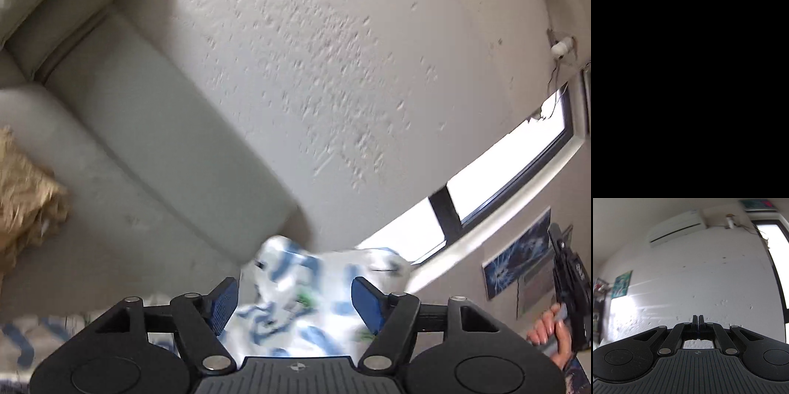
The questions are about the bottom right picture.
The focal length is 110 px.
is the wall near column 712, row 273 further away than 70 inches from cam no
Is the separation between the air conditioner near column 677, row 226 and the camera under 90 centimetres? no
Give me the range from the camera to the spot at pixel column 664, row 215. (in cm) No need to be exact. approx. 140 centimetres
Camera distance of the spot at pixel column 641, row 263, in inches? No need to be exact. approx. 55 inches
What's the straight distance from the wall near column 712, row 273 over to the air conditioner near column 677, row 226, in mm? approx. 771 millimetres
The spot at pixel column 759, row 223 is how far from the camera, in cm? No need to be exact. approx. 99 centimetres
